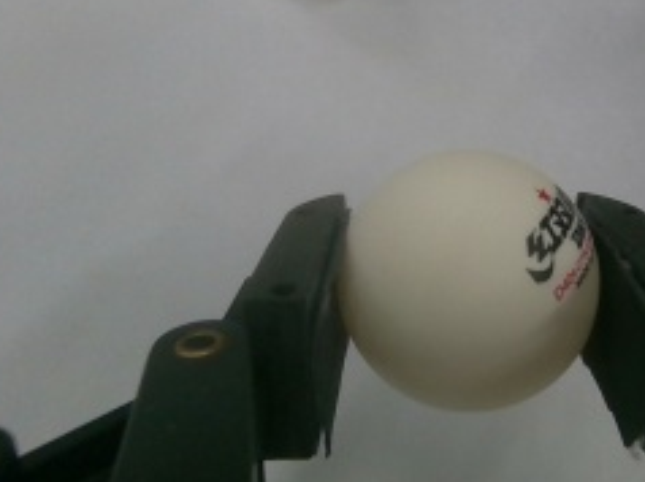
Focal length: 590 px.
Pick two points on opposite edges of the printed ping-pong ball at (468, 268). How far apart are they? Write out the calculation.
Actual size ≈ 3.2 cm
Edges: (468, 152), (468, 410)
Size in the image = 410 − 152 = 258 px
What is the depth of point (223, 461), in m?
0.051
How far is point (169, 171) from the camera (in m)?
0.162
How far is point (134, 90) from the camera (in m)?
0.172
